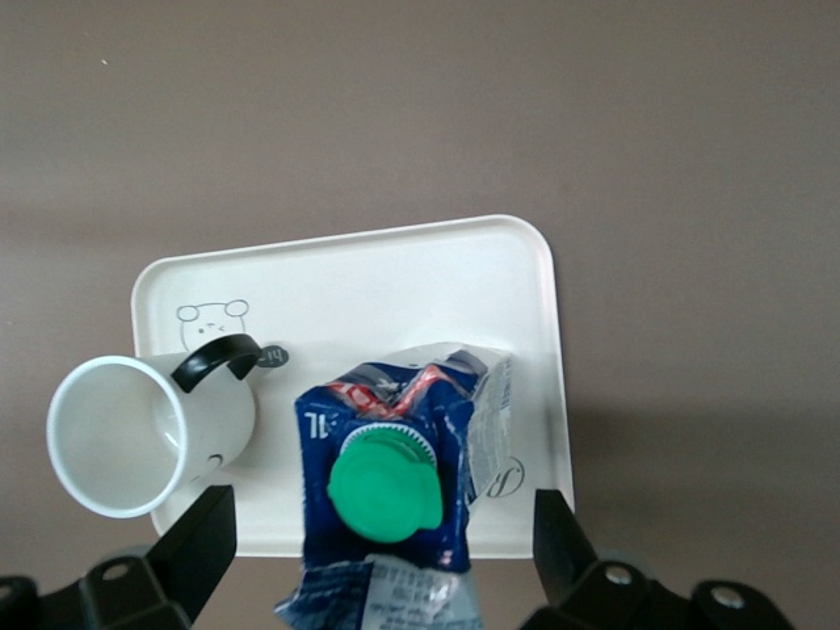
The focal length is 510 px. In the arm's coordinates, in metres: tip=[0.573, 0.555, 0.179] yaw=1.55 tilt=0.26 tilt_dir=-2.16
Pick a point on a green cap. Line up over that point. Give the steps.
Green cap: at (383, 488)
Going straight down, the gripper lands at: (389, 501)
Error right in the image ≈ 0.004 m
Error up in the image ≈ 0.010 m
Image right, in the arm's axes = (cos(yaw), sin(yaw)) = (cos(1.55), sin(1.55)) = (0.021, 1.000)
Image up, in the arm's axes = (-sin(yaw), cos(yaw)) = (-1.000, 0.021)
Move = error right × image right + error up × image up = 0.004 × (0.021, 1.000) + 0.010 × (-1.000, 0.021) = (-0.010, 0.004) m
Target = tip + move = (0.573, 0.555) + (-0.010, 0.004) = (0.563, 0.559) m
Length of the move = √((-0.010)² + 0.004²) = 0.011 m
Lined up already (within 0.02 m)? 0.011 < 0.02, so yes
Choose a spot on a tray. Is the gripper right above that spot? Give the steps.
Tray: at (345, 301)
Going straight down, the gripper lands at: (389, 501)
Error right in the image ≈ -0.081 m
Error up in the image ≈ 0.075 m
Image right, in the arm's axes = (cos(yaw), sin(yaw)) = (cos(1.55), sin(1.55)) = (0.021, 1.000)
Image up, in the arm's axes = (-sin(yaw), cos(yaw)) = (-1.000, 0.021)
Move = error right × image right + error up × image up = -0.081 × (0.021, 1.000) + 0.075 × (-1.000, 0.021) = (-0.077, -0.079) m
Target = tip + move = (0.573, 0.555) + (-0.077, -0.079) = (0.496, 0.476) m
Length of the move = √((-0.077)² + (-0.079)²) = 0.110 m
Lined up (within 0.02 m)? 0.110 ≥ 0.02, so no
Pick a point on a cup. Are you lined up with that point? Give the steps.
Cup: at (138, 427)
Going straight down, the gripper lands at: (389, 501)
Error right in the image ≈ -0.224 m
Error up in the image ≈ -0.011 m (measured in the arm's xy plane; from this camera angle, the point appears above the landing spot)
Image right, in the arm's axes = (cos(yaw), sin(yaw)) = (cos(1.55), sin(1.55)) = (0.021, 1.000)
Image up, in the arm's axes = (-sin(yaw), cos(yaw)) = (-1.000, 0.021)
Move = error right × image right + error up × image up = -0.224 × (0.021, 1.000) + (-0.011) × (-1.000, 0.021) = (0.006, -0.224) m
Target = tip + move = (0.573, 0.555) + (0.006, -0.224) = (0.579, 0.331) m
Length of the move = √(0.006² + (-0.224)²) = 0.224 m
Lined up (within 0.02 m)? 0.224 ≥ 0.02, so no
